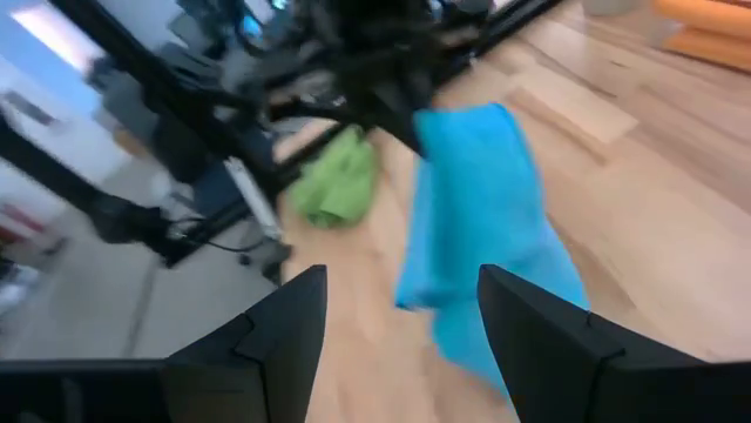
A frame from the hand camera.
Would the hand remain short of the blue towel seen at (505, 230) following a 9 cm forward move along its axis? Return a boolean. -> true
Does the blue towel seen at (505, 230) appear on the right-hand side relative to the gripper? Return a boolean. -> true
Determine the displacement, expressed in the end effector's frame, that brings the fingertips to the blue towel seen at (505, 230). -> right 7.1 cm, down 3.8 cm, forward 12.3 cm
